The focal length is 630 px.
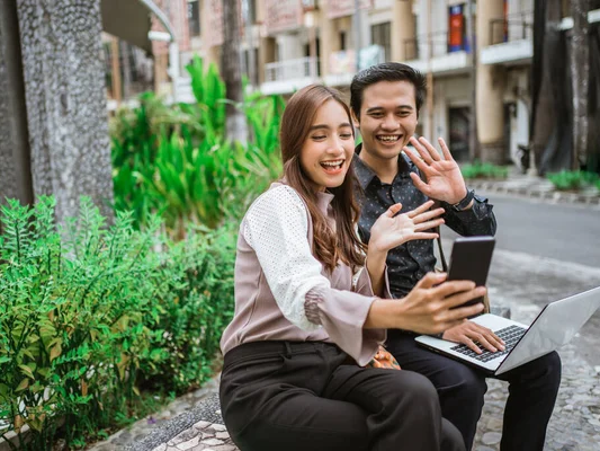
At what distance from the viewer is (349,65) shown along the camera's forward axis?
24.8m

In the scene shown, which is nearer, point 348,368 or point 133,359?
point 348,368

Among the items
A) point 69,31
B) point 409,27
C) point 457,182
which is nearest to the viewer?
point 457,182

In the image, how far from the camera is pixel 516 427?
2105mm

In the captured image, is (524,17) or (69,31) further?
(524,17)

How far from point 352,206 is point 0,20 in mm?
3037

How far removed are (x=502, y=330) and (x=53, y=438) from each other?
5.97 ft

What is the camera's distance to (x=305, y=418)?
1.51 meters

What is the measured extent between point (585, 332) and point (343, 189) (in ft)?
10.2

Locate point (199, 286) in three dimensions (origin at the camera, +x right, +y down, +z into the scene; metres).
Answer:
(-0.52, 0.32, 3.24)

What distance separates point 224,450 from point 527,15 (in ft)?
70.3

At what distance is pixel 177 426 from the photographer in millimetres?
2254

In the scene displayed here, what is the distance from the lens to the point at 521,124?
21259 mm

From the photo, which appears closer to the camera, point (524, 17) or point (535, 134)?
point (535, 134)

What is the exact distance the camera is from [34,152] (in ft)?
12.8

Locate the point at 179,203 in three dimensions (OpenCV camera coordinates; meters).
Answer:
(-0.93, -0.17, 4.84)

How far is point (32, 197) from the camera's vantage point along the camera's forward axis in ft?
13.5

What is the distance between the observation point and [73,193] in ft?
12.8

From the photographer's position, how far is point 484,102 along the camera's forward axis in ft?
68.0

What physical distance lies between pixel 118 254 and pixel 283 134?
112cm

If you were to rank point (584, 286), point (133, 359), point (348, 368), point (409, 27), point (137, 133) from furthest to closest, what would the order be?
point (409, 27) → point (137, 133) → point (584, 286) → point (133, 359) → point (348, 368)

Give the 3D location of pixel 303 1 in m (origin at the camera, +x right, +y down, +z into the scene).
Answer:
(0.13, -8.82, 24.83)

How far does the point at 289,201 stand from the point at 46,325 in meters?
1.16
